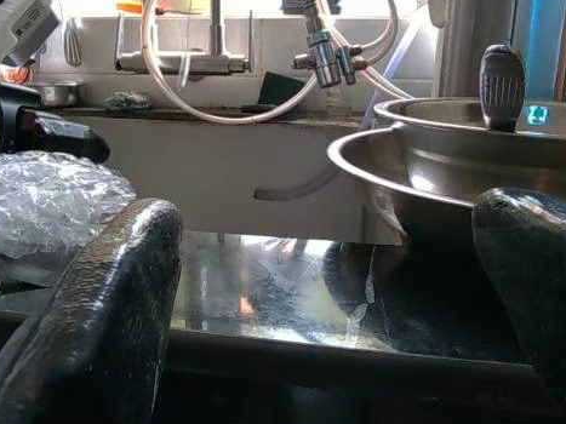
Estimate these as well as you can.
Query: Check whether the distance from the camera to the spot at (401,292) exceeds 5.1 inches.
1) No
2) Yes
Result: 2
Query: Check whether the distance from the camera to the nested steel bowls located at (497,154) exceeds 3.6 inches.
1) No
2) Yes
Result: 2
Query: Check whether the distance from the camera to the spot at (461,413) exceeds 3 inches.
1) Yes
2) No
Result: 1
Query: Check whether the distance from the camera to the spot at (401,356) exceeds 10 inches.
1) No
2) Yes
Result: 1
